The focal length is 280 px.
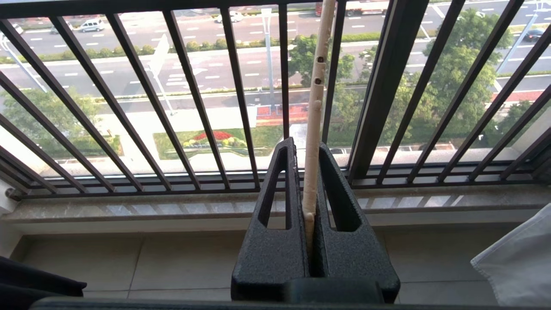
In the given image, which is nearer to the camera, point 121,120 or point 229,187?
point 121,120

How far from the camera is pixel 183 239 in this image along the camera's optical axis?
4.712 feet

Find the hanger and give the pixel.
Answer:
[314, 112]

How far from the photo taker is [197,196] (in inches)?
50.28

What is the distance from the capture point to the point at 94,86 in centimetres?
82.4

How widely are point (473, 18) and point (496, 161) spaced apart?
77.0cm

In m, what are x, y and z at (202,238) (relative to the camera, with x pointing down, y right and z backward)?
(0.415, -0.383, -1.436)

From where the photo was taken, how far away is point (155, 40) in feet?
2.331

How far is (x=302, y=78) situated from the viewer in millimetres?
810

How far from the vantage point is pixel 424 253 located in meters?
1.346

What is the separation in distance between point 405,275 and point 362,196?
0.442 meters

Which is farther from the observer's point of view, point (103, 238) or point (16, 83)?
point (103, 238)

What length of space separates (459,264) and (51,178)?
1926 mm

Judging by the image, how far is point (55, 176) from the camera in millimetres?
1266

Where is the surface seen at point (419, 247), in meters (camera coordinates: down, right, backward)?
(0.436, 0.687, -1.360)

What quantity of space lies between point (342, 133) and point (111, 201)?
42.02 inches

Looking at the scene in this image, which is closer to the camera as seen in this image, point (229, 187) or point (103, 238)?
point (229, 187)

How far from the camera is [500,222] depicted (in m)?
1.353
